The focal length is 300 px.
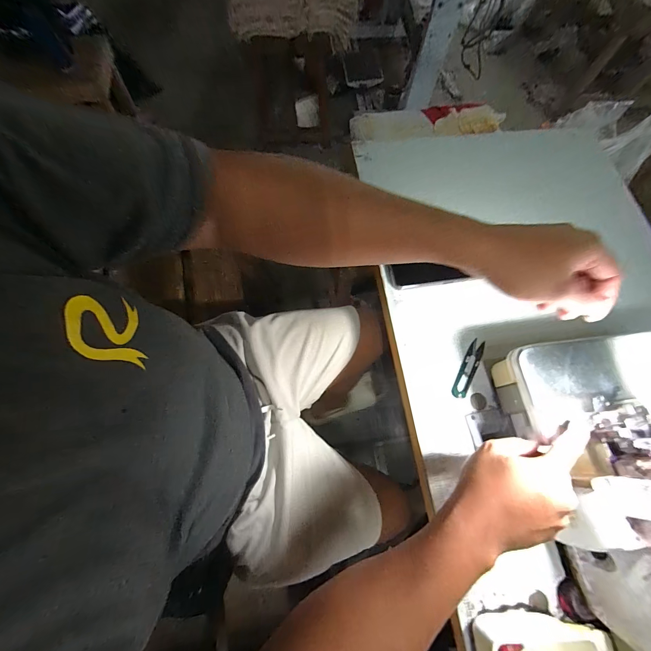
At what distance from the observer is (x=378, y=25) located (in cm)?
173.7

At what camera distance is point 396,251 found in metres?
0.28

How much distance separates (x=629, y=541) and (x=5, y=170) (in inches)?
22.37

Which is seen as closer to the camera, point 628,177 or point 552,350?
point 552,350

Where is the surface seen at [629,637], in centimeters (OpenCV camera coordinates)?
(32.3, 33.2, 32.2)

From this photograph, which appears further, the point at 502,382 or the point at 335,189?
the point at 502,382

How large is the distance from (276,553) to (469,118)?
1138 millimetres

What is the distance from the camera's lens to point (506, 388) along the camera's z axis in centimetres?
42.4

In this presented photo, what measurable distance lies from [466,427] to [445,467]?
0.06 meters

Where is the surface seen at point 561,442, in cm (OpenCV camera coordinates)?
(24.3, 12.0, 31.2)

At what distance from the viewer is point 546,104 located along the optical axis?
1738 mm

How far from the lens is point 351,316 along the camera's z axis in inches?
22.45

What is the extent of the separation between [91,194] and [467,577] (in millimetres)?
412

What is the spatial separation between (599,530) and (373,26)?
2445 mm

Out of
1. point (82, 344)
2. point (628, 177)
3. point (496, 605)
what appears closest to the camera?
point (82, 344)

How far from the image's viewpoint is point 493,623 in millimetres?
358

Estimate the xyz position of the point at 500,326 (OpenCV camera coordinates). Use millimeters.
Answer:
(285, 2, 493)

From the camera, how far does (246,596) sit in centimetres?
53.6

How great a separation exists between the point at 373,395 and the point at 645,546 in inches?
27.88

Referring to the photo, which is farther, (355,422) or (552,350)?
(355,422)

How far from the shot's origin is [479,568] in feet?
0.88

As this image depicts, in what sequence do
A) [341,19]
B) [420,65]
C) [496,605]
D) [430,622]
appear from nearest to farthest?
[430,622] → [496,605] → [341,19] → [420,65]

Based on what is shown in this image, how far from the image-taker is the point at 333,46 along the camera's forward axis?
1.13 meters
